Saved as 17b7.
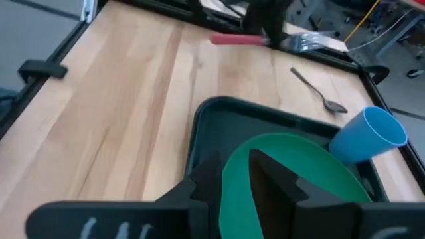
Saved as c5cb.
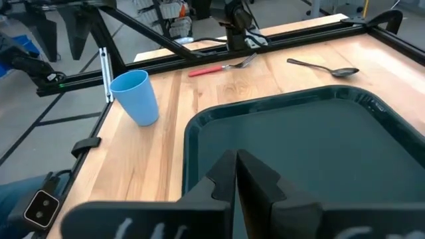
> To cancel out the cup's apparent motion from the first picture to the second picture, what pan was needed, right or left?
left
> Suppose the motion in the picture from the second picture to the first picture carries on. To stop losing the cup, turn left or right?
right
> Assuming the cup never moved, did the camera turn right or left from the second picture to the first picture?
left
